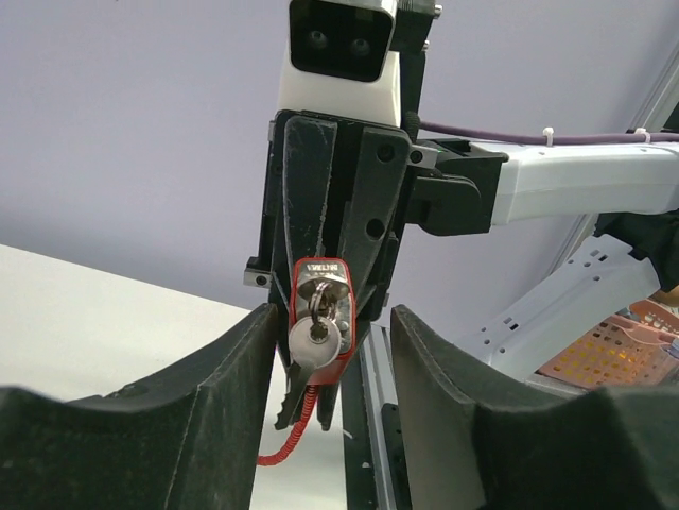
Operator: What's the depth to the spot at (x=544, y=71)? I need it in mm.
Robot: 594 mm
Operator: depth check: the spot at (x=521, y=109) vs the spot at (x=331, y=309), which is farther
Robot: The spot at (x=521, y=109)
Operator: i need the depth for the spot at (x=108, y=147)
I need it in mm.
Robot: 617 mm
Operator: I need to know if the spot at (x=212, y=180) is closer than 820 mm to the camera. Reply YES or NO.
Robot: YES
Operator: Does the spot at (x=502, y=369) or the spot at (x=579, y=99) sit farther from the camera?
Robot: The spot at (x=579, y=99)
